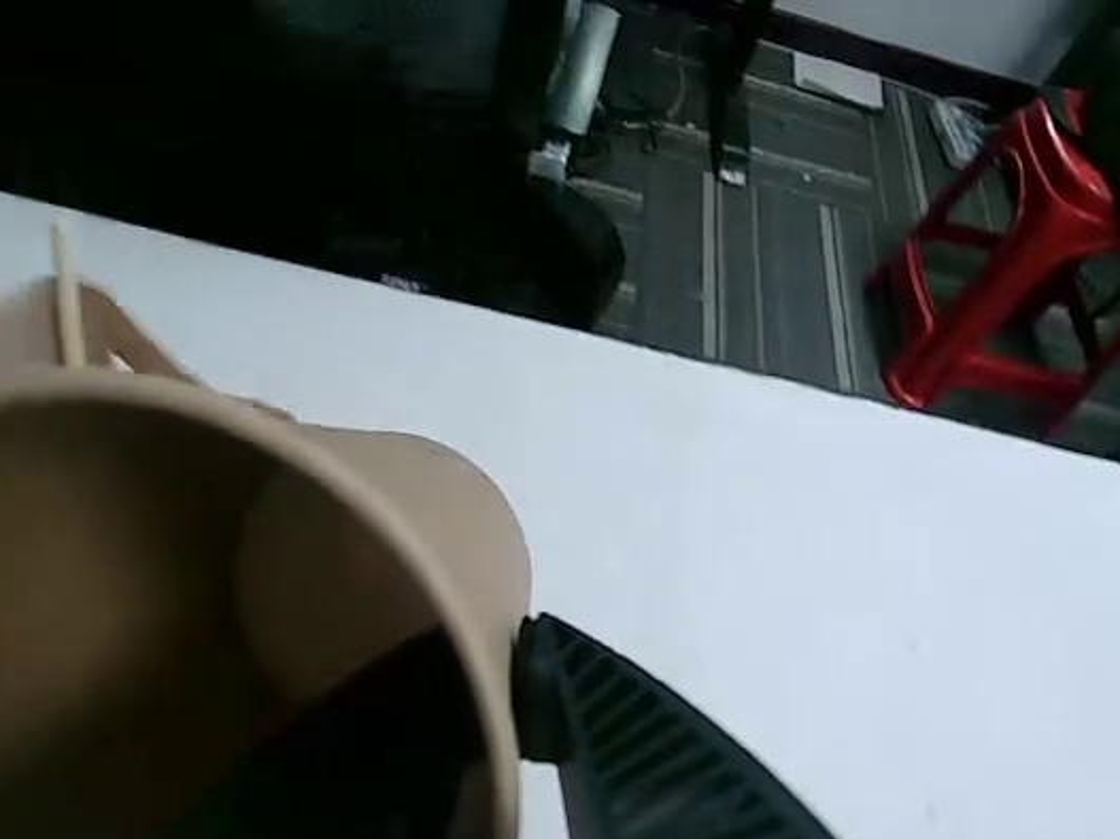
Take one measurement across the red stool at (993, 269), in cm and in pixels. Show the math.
Physical size ≈ 40.6 cm
Opposite edges: (928, 213), (1105, 366)
Apparent size = sqrt((1105 - 928)^2 + (366 - 213)^2) = 234 px
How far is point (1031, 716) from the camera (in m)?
0.46
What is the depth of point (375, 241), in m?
0.83
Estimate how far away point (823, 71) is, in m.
2.17
